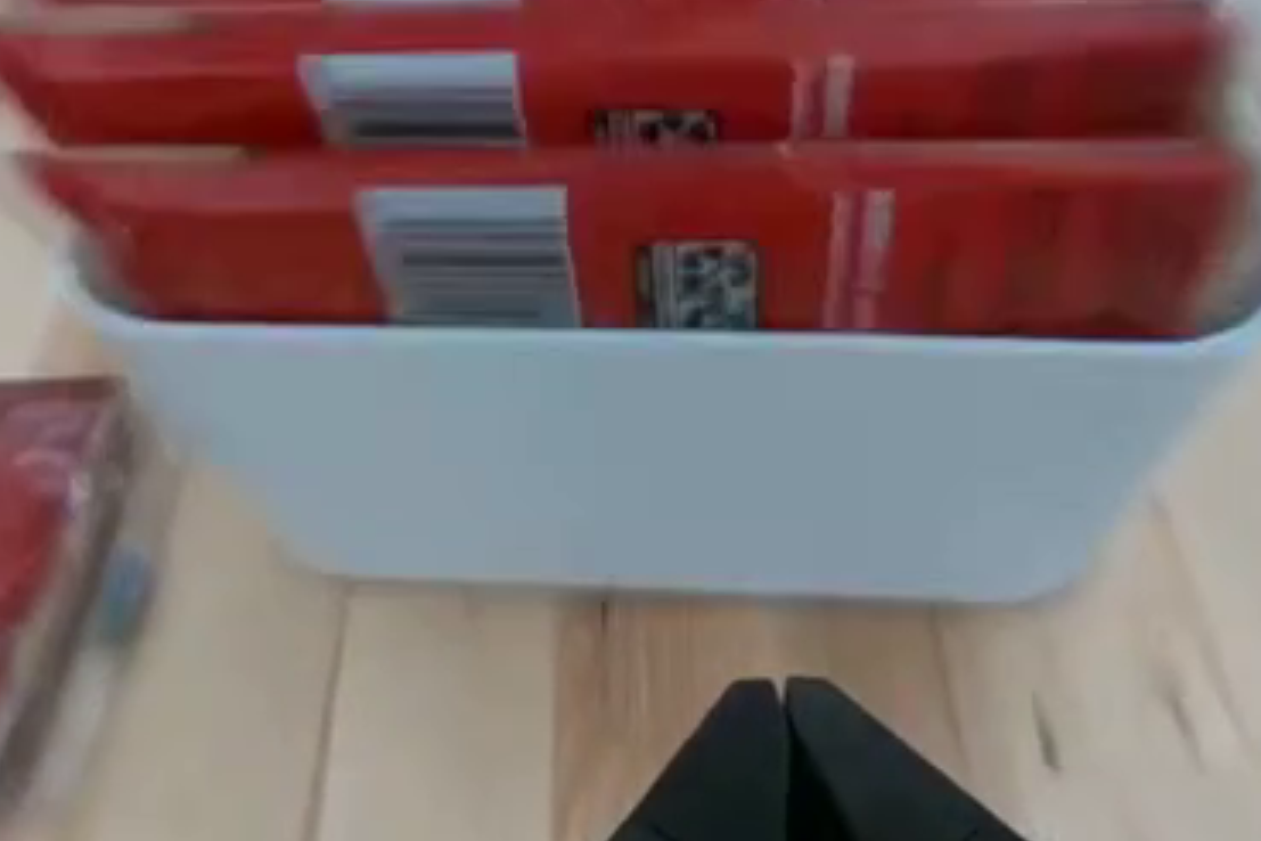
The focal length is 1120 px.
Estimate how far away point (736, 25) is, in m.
0.146
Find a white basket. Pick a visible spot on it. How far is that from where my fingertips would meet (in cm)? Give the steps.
Where the fingertips would meet: pixel (774, 738), depth: about 10.9 cm
White basket: pixel (623, 459), depth: about 18.9 cm
Forward = object depth - fingertip depth = 18.9 - 10.9 = 8.0 cm
Right of the fingertips: about -1.8 cm
Down from the fingertips: about -3.3 cm
Total distance = sqrt(forward^2 + right^2 + down^2) = sqrt(8.0^2 + (-1.8)^2 + (-3.3)^2) = 8.8 cm
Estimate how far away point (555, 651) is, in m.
0.227
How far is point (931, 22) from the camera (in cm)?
14.4
